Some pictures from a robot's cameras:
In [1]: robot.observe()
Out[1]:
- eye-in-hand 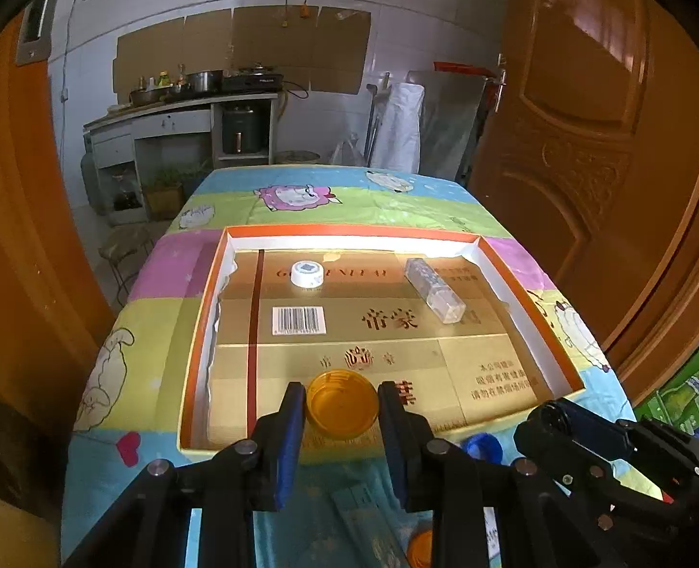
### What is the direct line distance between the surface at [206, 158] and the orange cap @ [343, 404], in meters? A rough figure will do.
about 1.95 m

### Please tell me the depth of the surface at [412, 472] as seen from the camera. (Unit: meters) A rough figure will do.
about 0.07 m

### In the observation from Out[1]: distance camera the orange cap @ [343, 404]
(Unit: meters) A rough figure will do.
about 0.11 m

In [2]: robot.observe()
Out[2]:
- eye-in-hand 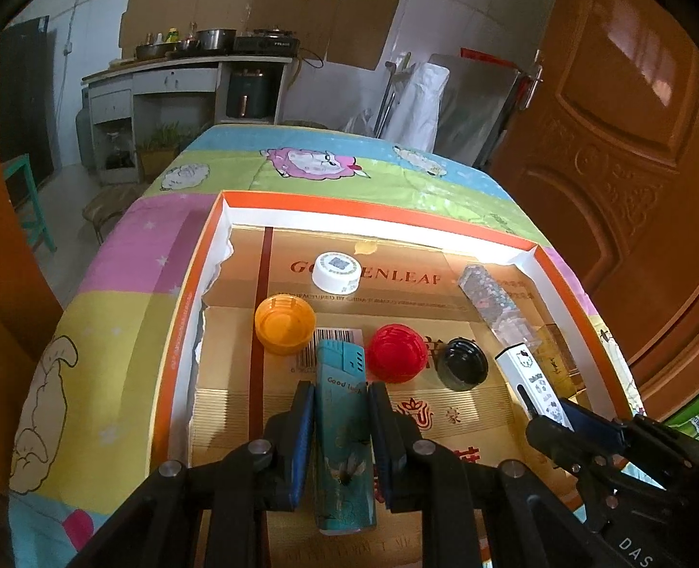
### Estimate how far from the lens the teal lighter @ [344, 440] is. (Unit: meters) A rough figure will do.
about 0.10 m

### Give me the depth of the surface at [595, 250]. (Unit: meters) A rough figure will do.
about 0.51 m

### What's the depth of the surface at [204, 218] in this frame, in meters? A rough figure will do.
about 0.22 m

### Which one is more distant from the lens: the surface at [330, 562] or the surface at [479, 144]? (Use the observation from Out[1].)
the surface at [479, 144]

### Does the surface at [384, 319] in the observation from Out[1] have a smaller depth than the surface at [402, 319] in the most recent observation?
no

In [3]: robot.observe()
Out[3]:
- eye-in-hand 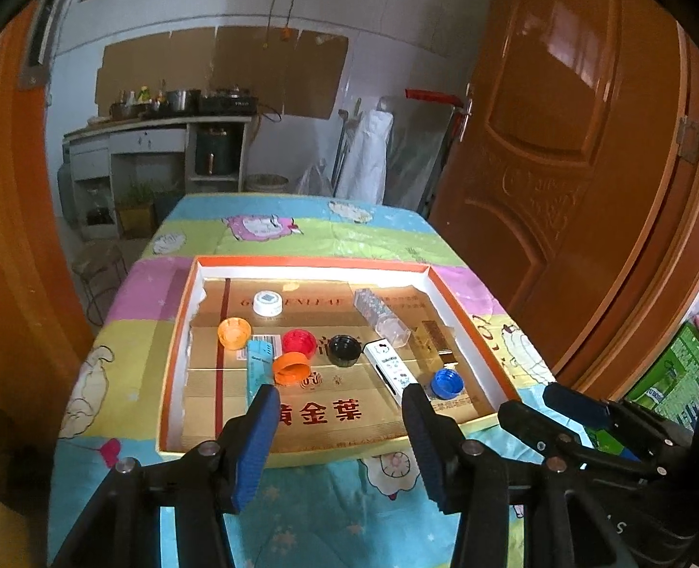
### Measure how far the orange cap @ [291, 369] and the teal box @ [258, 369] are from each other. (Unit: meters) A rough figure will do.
about 0.03 m

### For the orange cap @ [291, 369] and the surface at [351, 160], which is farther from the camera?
the surface at [351, 160]

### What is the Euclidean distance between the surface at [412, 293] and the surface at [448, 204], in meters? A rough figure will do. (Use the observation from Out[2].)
about 0.19 m

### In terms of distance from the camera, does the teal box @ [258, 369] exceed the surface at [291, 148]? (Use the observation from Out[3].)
no

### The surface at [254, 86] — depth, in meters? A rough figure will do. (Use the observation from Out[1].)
about 1.21 m

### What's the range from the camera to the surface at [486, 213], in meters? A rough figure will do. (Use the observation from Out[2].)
about 0.37 m

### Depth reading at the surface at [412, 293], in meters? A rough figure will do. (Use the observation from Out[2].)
about 0.20 m

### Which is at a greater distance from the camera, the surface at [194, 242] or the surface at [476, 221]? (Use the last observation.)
the surface at [476, 221]

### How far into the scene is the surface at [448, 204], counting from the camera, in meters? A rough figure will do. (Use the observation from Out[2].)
about 0.34 m

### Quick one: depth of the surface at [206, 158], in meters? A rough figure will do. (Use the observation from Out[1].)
about 1.62 m

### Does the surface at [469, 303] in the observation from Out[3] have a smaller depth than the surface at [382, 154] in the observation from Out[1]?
yes

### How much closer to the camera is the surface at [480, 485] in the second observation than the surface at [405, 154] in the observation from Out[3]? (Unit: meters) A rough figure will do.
1.54 m

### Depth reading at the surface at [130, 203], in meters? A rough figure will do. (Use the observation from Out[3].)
about 1.44 m

